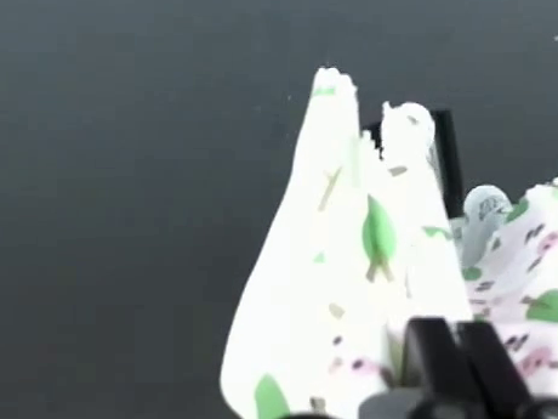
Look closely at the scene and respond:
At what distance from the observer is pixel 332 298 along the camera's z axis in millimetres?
169

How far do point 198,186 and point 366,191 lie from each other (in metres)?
0.35

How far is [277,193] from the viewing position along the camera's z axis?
20.78 inches

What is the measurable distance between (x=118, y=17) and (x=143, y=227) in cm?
12.1

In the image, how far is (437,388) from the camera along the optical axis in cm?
13.9

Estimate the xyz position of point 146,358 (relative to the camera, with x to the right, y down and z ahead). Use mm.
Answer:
(-83, 94, 552)

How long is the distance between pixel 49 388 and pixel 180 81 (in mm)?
210

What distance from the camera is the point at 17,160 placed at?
1.731 feet

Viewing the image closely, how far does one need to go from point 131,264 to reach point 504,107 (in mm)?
238

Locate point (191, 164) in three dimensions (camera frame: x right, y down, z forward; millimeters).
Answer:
(-51, -26, 525)

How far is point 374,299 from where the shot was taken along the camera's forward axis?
0.558 feet

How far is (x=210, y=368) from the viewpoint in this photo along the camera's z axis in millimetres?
552

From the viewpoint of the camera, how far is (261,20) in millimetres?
506

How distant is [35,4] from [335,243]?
1.257ft

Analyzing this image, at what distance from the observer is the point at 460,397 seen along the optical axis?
0.13 meters

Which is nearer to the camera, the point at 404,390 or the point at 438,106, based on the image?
the point at 404,390

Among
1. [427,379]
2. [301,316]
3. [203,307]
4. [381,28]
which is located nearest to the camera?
[427,379]

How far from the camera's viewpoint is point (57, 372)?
21.89 inches

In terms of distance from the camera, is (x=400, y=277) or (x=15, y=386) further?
(x=15, y=386)

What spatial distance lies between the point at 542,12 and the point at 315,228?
1.217 ft

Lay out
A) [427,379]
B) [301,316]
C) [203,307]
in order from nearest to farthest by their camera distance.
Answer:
1. [427,379]
2. [301,316]
3. [203,307]

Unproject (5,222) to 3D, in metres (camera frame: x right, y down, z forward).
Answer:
(-0.163, 0.009, 0.536)

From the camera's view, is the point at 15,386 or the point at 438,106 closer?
the point at 438,106
